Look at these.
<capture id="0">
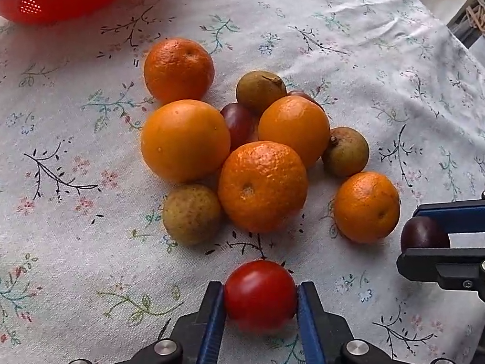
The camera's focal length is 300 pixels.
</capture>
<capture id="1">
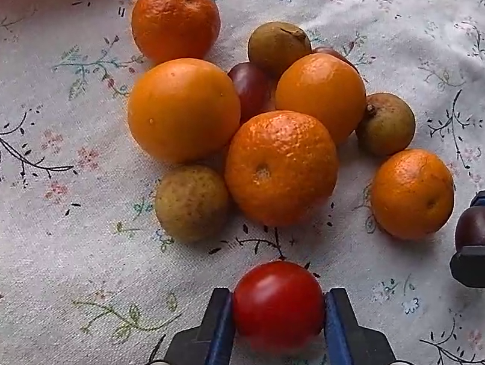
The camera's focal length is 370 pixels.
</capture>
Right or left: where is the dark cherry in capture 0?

right

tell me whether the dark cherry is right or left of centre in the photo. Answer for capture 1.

right

